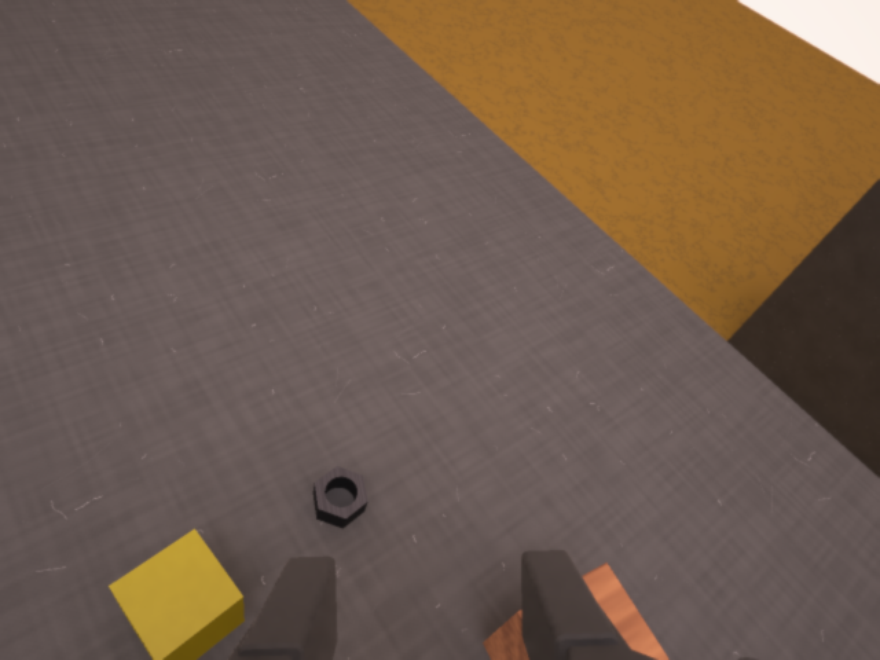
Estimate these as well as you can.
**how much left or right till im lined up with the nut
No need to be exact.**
Left 3 cm.

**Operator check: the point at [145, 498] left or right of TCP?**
Left.

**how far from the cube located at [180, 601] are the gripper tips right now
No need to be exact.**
11 cm.

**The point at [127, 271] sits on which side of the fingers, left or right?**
Left.

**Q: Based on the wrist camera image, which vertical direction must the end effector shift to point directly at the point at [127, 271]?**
Up.

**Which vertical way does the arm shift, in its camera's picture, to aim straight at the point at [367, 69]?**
Up.

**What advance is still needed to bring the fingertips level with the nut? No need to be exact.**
13 cm.

